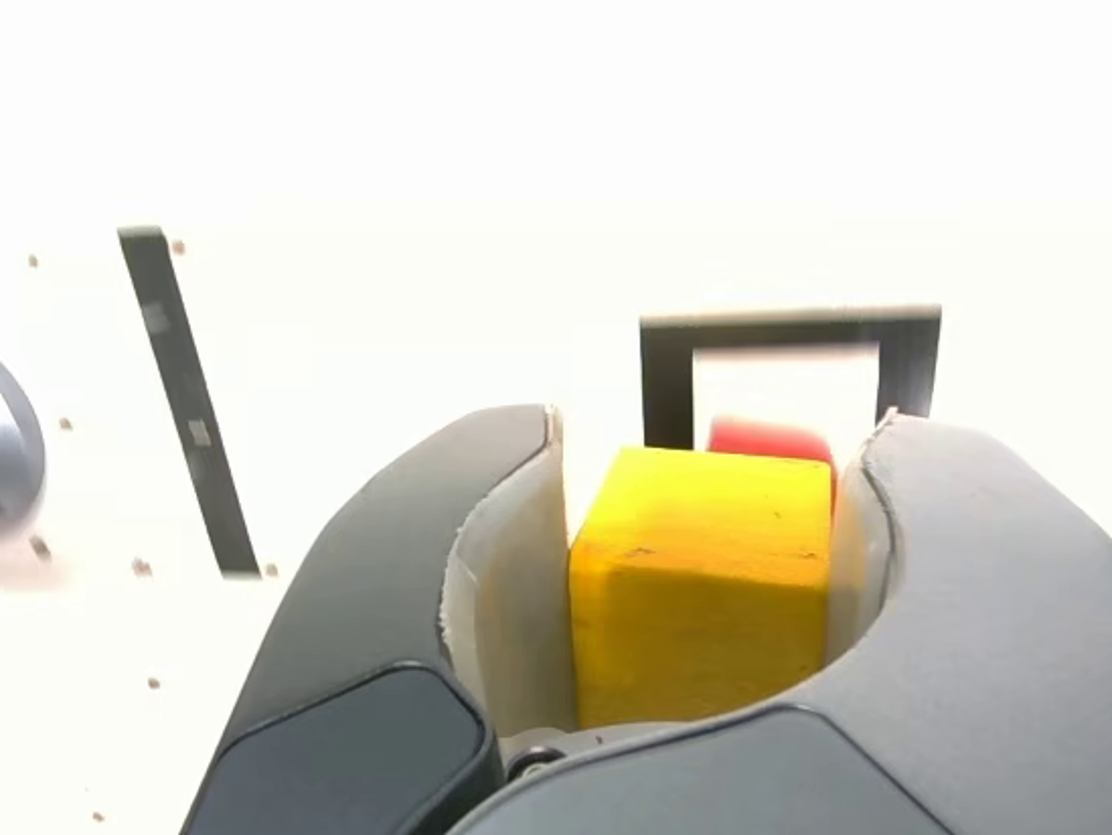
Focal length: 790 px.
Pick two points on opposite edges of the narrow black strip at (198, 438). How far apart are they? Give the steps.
Actual span ≈ 14.5 cm
Edges: (140, 230), (236, 573)
Span in pixels = √((236 − 140)² + (573 − 230)²) = 356 px
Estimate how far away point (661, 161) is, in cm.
24.8
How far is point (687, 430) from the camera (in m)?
0.28
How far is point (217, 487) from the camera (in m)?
0.33
